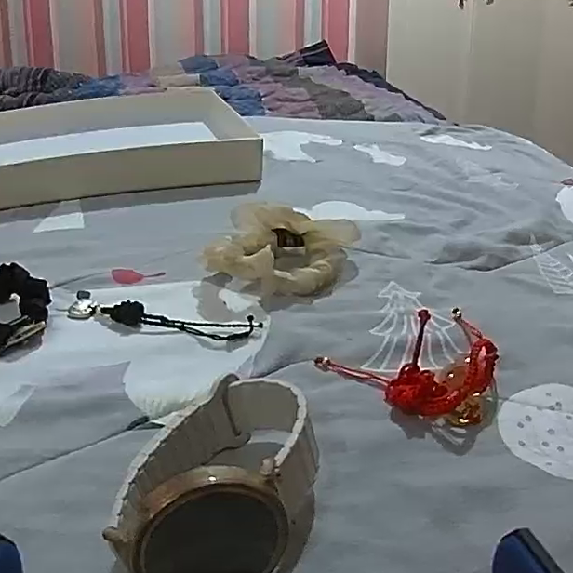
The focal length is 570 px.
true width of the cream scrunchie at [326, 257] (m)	0.066
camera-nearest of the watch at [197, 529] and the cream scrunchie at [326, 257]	watch
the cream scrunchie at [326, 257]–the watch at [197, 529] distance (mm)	197
